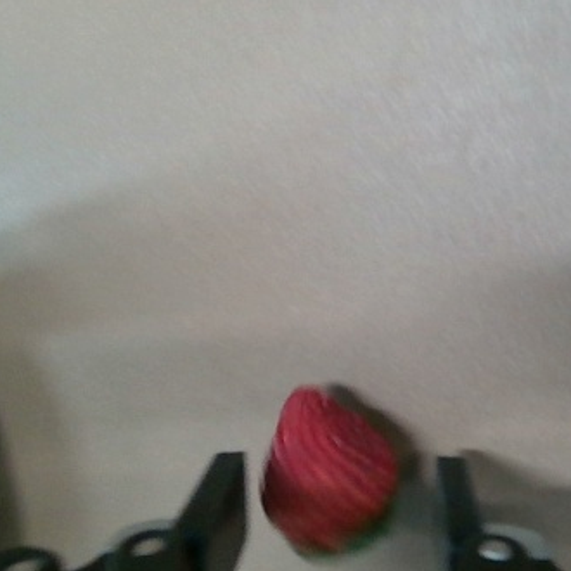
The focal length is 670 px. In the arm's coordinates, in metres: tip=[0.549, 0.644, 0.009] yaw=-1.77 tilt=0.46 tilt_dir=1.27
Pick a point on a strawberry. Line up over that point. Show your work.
Strawberry: at (331, 478)
Going straight down, the gripper lands at: (342, 492)
Error right in the picture ≈ 0.005 m
Error up in the picture ≈ 0.010 m
Picture right, in the arm's axes = (cos(yaw), sin(yaw)) = (cos(-1.77), sin(-1.77)) = (-0.198, -0.980)
Picture up, in the arm's axes = (-sin(yaw), cos(yaw)) = (0.980, -0.198)
Move = error right * picture right + error up * picture up = 0.005 * (-0.198, -0.980) + 0.010 * (0.980, -0.198) = (0.009, -0.007) m
New position = tip + move = (0.549, 0.644) + (0.009, -0.007) = (0.558, 0.637) m
Length of the move = sqrt(0.009^2 + (-0.007)^2) = 0.011 m
Lined up before moving (within 0.02 m)? 0.011 < 0.02, so yes
